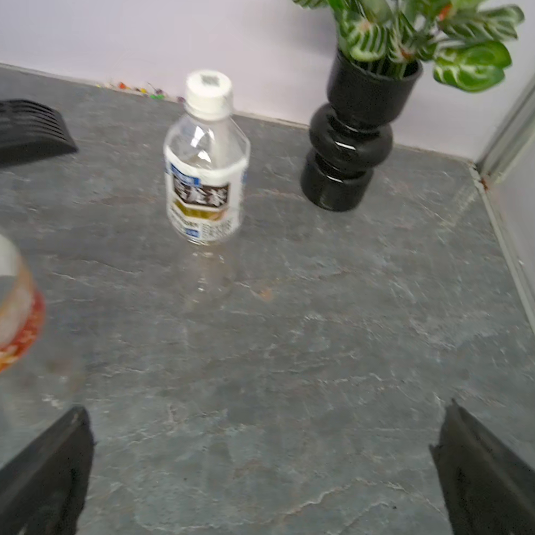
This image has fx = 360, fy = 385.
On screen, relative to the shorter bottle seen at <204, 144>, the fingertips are lower.
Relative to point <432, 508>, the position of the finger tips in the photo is higher.
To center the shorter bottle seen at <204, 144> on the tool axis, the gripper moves 0.041 meters to the left and 0.026 meters up.
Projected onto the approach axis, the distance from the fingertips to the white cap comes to 0.179 meters.
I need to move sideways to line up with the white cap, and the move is 0.037 meters to the left.
